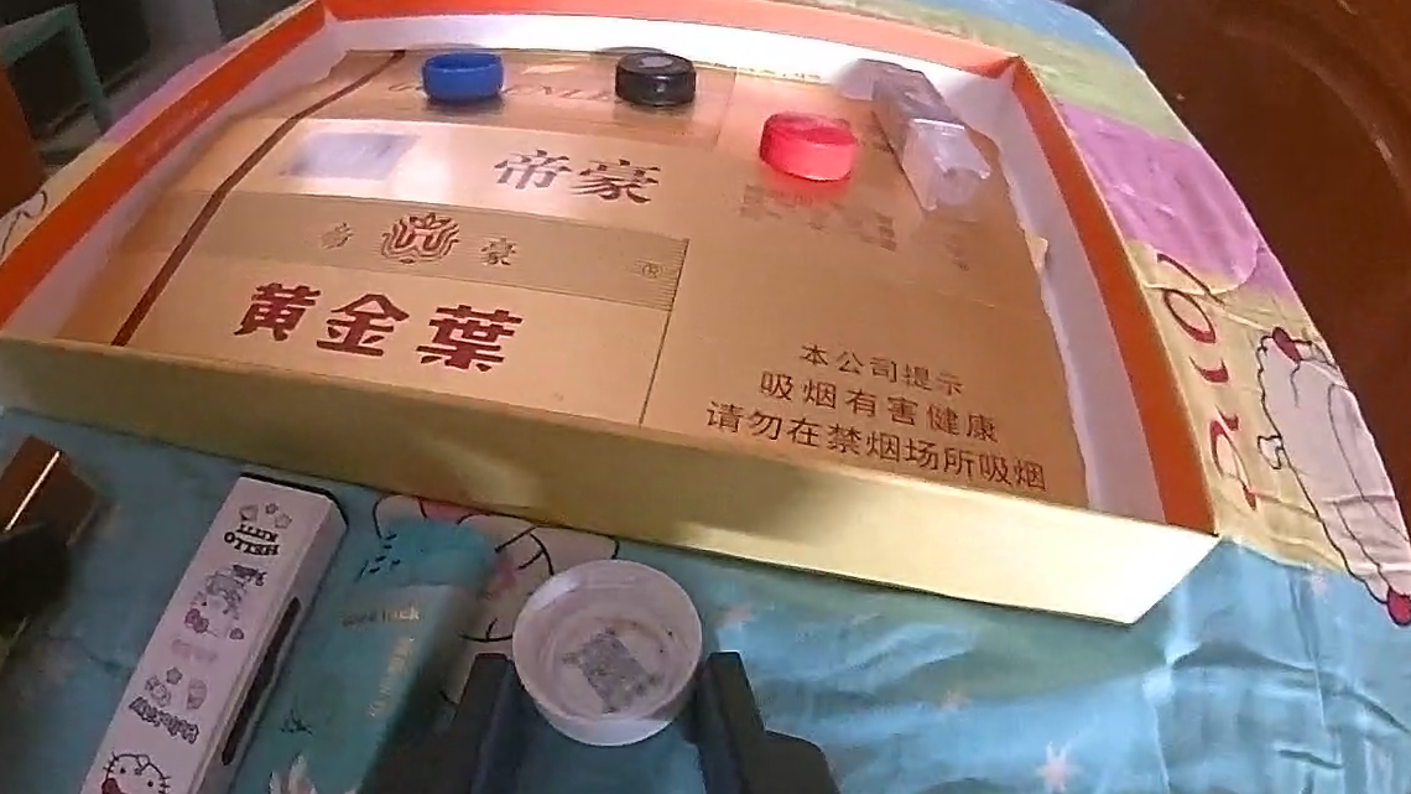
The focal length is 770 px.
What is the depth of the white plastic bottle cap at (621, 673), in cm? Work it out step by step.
Physical size ≈ 3.1 cm
Endpoints: (570, 570), (652, 734)
Size in pixels = √((652 - 570)² + (734 - 570)²) = 183 px
Distance from the camera = focal length · physical size / size in pixels = 770 · 3.1 / 183 = 13.0 cm
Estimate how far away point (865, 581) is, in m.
0.137
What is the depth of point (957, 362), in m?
0.172
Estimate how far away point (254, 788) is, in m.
0.110
